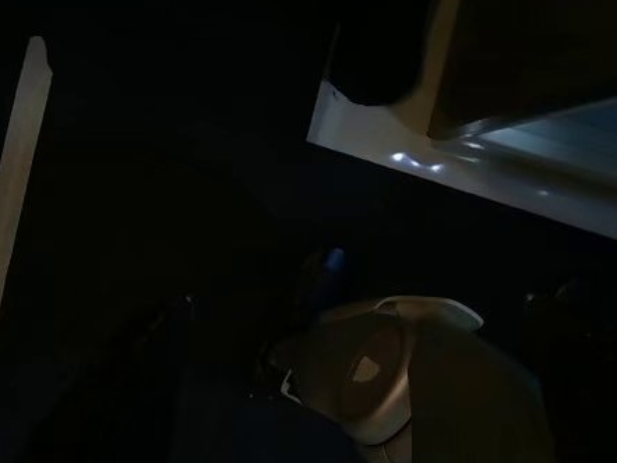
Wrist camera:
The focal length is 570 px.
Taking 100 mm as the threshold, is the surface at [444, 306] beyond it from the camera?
yes

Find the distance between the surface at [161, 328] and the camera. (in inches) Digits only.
3.6

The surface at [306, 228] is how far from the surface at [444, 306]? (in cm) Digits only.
36.4

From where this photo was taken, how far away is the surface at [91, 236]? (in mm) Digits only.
636

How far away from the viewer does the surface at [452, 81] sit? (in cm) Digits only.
60.7

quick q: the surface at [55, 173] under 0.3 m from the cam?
no

